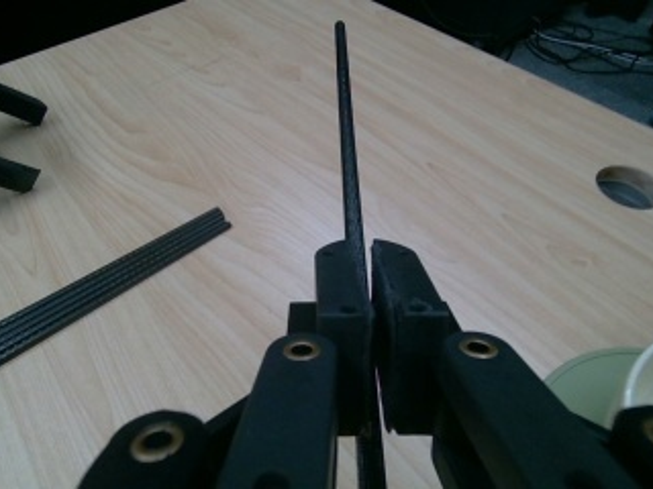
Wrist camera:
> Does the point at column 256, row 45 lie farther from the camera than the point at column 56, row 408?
yes
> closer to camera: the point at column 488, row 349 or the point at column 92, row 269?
the point at column 488, row 349
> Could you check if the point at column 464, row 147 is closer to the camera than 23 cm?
no
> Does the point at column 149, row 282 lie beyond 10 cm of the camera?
yes
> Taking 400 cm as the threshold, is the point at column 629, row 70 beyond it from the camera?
no
